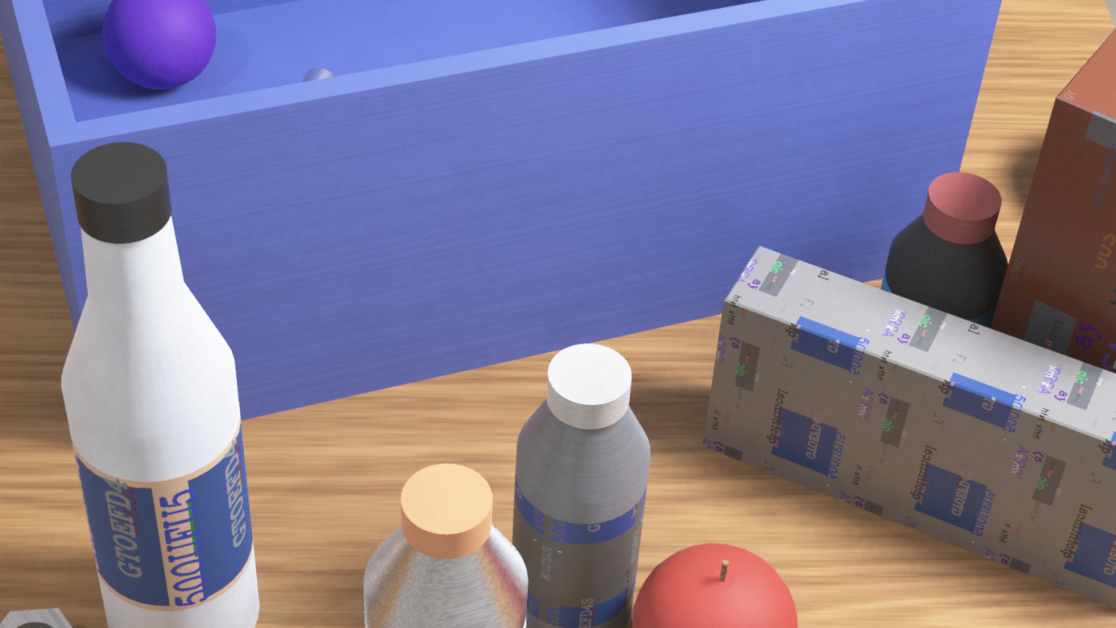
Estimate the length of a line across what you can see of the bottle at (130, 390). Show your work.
True span ≈ 5.8 cm
Edges: (64, 398), (235, 379)
Apparent span = √((235 − 64)² + (398 − 379)²) = 172 px
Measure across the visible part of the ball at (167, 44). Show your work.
True span ≈ 5.4 cm
Edges: (104, 44), (214, 44)
Apparent span = 214 − 104 = 110 px
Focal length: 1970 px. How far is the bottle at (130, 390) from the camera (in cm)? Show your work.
Distance = focal length × true span / apparent span = 1970 × 5.8 / 172 = 66.4 cm
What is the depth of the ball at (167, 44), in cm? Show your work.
Distance = focal length × true span / apparent span = 1970 × 5.4 / 110 = 96.7 cm
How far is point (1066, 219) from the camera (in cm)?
76.5
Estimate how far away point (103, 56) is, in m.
1.032
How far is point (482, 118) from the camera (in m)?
0.786
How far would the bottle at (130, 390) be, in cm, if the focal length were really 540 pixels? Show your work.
Distance = focal length × true span / apparent span = 540 × 5.8 / 172 = 18.2 cm
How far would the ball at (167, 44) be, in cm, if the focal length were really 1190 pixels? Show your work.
Distance = focal length × true span / apparent span = 1190 × 5.4 / 110 = 58.4 cm
